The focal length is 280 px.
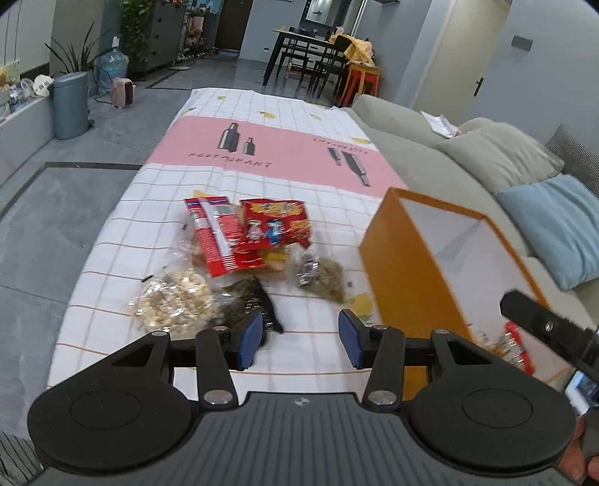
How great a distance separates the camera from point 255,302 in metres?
0.275

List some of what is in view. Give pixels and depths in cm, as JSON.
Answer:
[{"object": "worktop", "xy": [300, 168], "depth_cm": 56.7}, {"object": "snack packets", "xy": [240, 258], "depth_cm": 30.2}, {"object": "orange box", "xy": [404, 269], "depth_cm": 30.1}]

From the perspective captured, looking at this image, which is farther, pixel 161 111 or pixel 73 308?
pixel 161 111

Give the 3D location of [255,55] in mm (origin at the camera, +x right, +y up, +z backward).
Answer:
(-824, 3508, -4101)

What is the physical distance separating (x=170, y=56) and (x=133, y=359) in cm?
403.2

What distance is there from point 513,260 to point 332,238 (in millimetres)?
295

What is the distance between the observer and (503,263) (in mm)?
360

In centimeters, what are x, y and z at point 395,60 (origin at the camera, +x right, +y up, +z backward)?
(97.3, 198.1, -230.5)

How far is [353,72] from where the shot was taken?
2.487 metres

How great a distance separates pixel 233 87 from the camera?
8.434 feet

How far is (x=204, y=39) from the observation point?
4066 millimetres

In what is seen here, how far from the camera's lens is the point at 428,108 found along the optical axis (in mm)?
2389

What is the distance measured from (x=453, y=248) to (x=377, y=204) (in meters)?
0.178

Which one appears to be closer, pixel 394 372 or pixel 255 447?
pixel 255 447

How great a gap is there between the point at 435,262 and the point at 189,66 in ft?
13.912

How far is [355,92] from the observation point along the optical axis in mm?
2642

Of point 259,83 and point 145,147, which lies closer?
point 145,147

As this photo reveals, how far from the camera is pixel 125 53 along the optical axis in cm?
188.4
